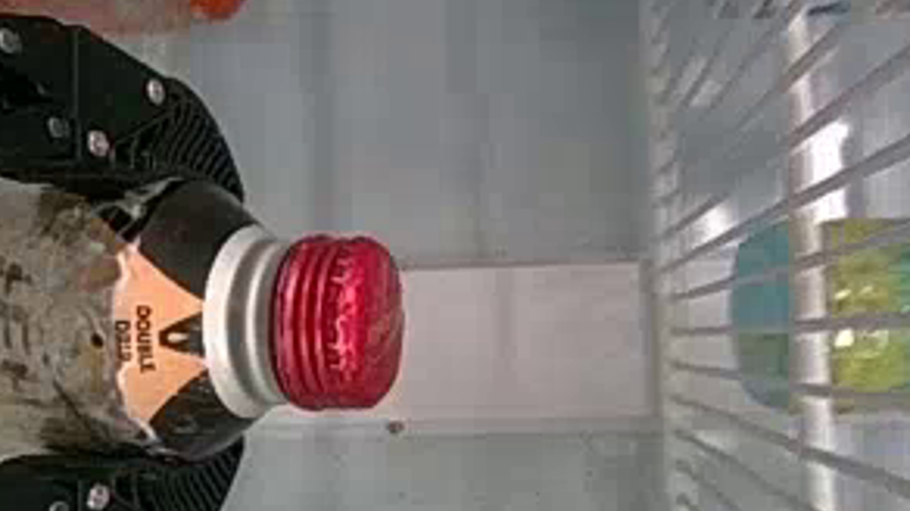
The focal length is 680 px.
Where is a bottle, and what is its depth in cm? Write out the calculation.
Position in the image: (113, 325)
Edges: (151, 188), (151, 450)
Apparent span = 450 - 188 = 262 px
Actual span: about 5.7 cm
Distance = focal length * actual span / apparent span = 680 * 5.7 / 262 = 14.8 cm
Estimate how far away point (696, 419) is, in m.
0.328
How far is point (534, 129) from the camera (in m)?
0.377
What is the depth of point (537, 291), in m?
0.371
